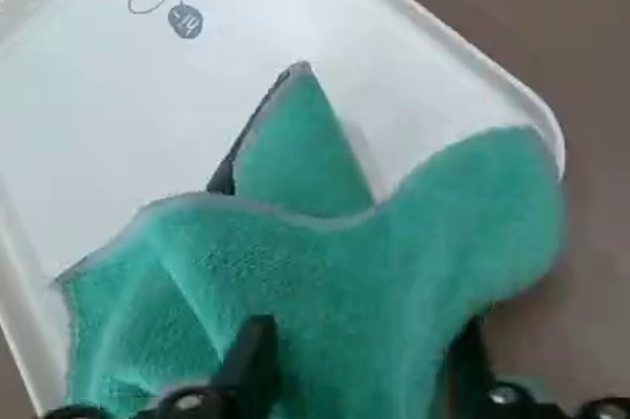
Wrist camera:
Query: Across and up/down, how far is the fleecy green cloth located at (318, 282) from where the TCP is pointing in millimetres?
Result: Left by 12 mm, up by 15 mm.
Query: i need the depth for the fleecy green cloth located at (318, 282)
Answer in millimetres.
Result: 155 mm.
